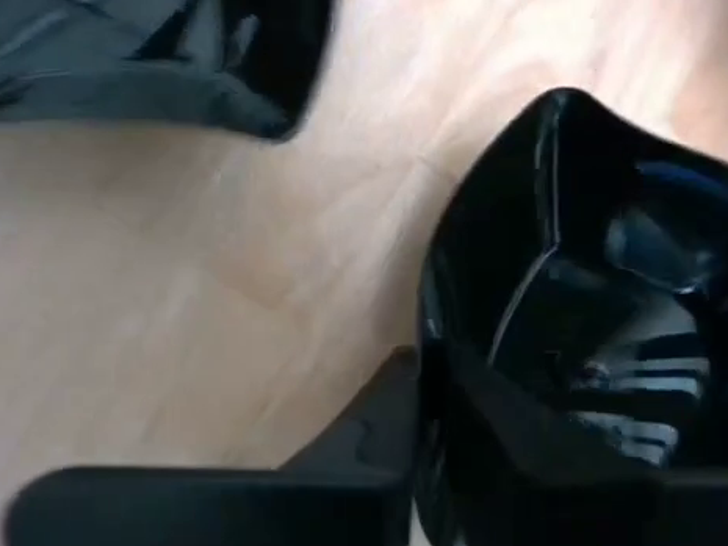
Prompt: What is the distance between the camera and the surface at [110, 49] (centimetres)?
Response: 8.7 centimetres.

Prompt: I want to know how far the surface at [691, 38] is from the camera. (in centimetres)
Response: 12.0 centimetres.

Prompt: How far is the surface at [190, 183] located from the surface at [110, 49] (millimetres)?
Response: 25 millimetres.

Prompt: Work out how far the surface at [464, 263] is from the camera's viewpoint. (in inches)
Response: 4.1 inches.

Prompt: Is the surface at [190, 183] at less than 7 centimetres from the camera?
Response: No.

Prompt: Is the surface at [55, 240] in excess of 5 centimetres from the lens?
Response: Yes.

